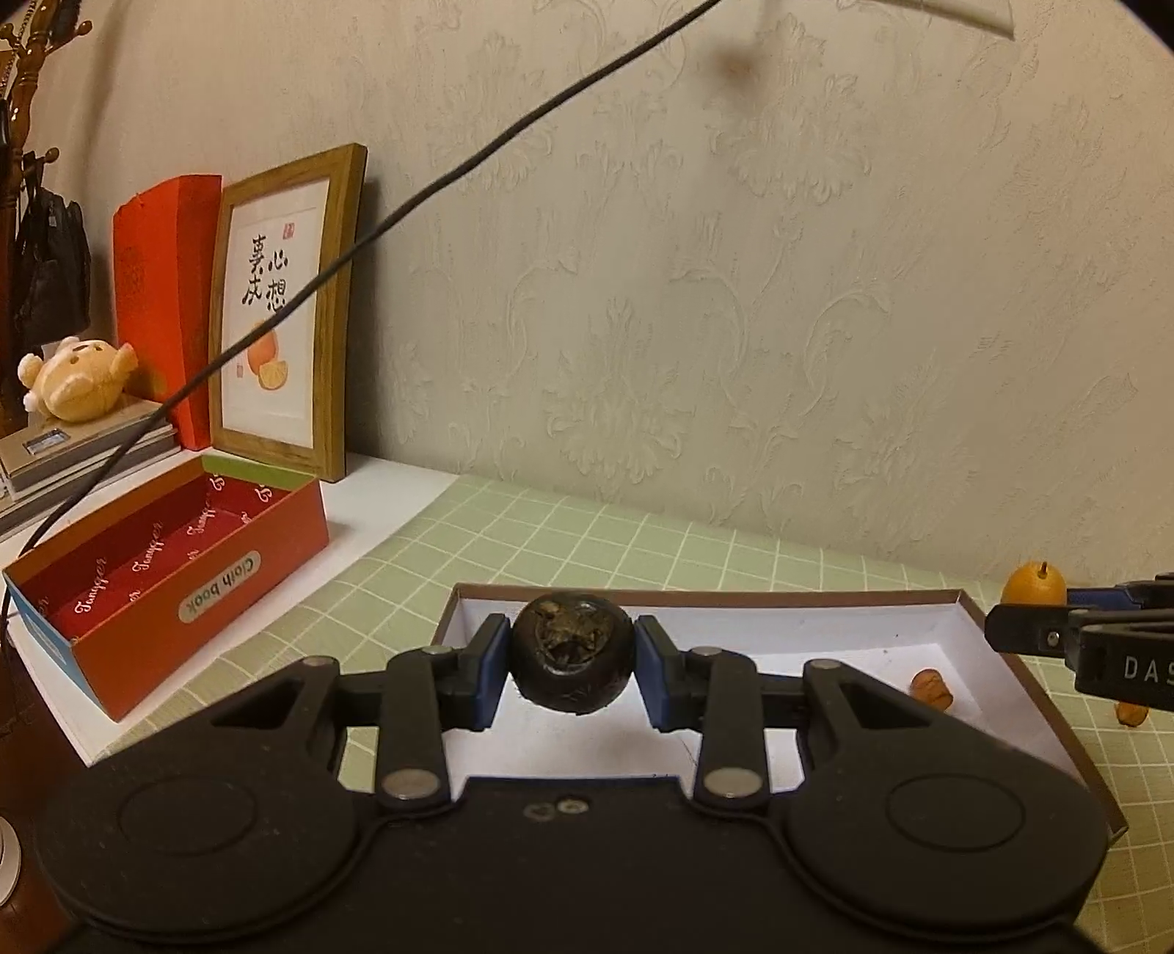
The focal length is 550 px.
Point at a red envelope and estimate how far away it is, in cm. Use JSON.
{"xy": [166, 294], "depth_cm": 51.9}
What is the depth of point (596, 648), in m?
0.134
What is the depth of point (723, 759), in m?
0.066
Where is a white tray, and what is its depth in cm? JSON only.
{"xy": [844, 632], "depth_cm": 30.7}
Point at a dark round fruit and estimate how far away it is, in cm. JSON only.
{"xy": [571, 654], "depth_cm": 13.3}
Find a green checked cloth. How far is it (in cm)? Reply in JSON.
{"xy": [588, 536], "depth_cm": 43.2}
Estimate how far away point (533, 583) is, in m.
0.379
